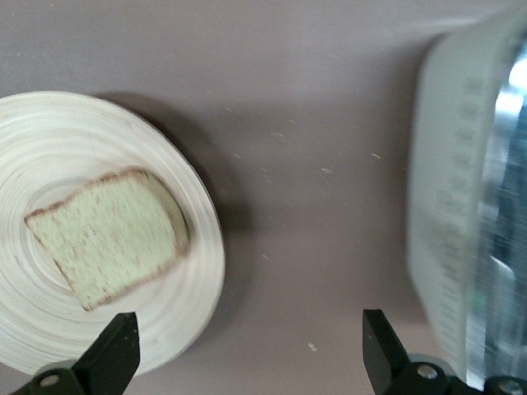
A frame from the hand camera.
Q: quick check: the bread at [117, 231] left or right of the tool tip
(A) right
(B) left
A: B
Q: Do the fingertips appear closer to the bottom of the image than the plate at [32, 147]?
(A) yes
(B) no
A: A
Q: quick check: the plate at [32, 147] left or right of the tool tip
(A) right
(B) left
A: B
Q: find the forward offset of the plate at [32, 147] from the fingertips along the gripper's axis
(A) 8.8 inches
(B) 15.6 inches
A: A
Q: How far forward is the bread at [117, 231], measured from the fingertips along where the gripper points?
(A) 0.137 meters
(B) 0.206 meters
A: B
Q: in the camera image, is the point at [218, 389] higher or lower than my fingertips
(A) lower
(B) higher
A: A
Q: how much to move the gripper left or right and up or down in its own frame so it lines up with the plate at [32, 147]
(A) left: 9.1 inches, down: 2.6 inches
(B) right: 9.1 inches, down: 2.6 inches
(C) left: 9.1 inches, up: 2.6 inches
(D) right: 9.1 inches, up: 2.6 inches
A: C
